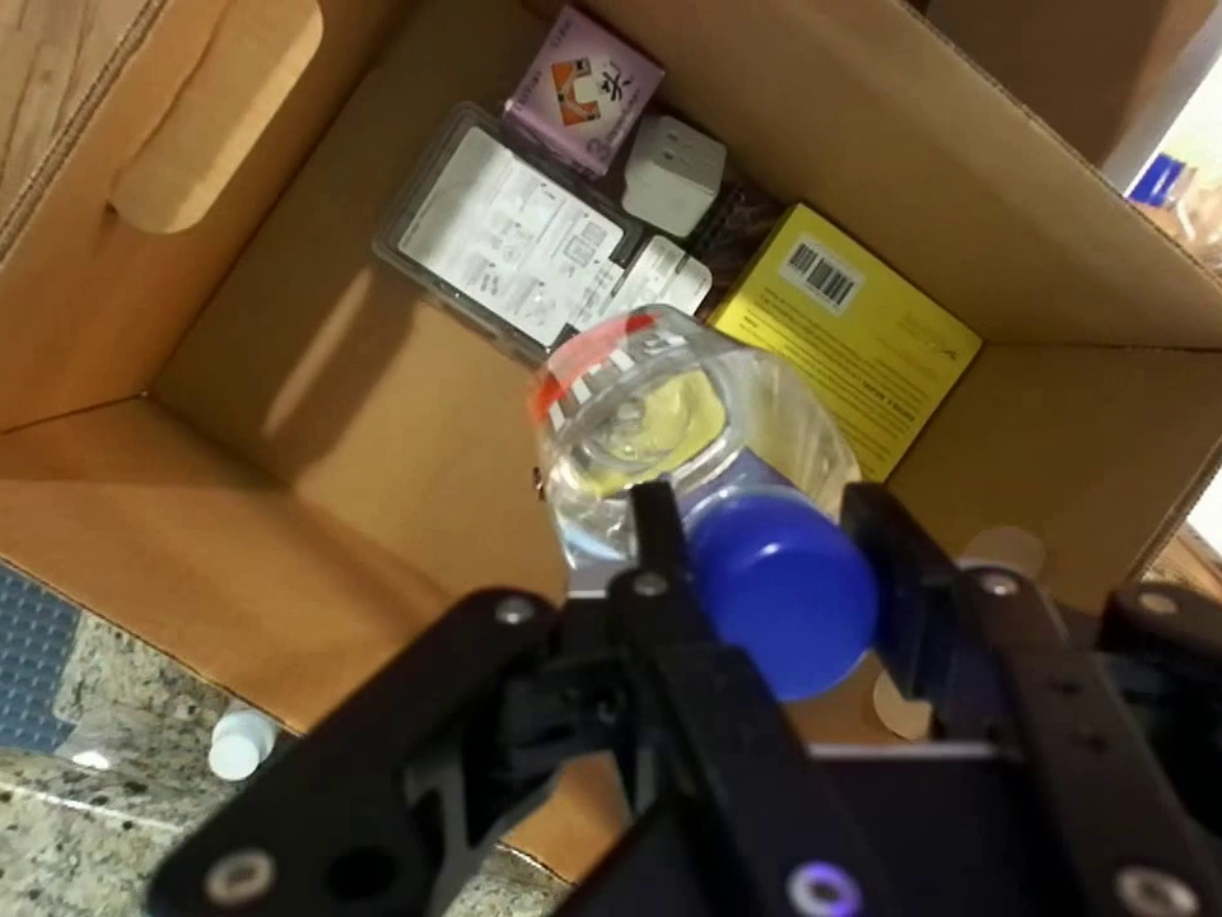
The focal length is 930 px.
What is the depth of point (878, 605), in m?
0.149
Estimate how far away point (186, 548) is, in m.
0.386
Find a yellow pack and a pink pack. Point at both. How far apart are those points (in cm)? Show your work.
Yellow pack: at (862, 331), depth ≈ 53.9 cm
Pink pack: at (584, 89), depth ≈ 47.8 cm
Gap in the image plane ≈ 19.7 cm
Depth gap = 53.9 - 47.8 = 6.1 cm
Distance = √(gap in the image plane² + depth gap²) = √(19.7² + 6.1²) = 20.6 cm
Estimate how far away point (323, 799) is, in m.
0.088
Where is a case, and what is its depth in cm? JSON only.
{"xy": [512, 223], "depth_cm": 52.2}
